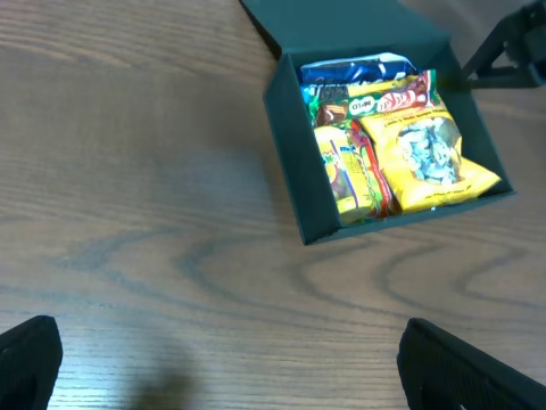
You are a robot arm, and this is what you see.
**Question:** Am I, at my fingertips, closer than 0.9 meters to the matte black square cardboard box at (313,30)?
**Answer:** yes

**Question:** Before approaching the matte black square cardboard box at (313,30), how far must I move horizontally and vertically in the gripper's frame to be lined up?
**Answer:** 0.096 meters right, 0.067 meters up

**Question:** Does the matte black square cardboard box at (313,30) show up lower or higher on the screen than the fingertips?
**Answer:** higher

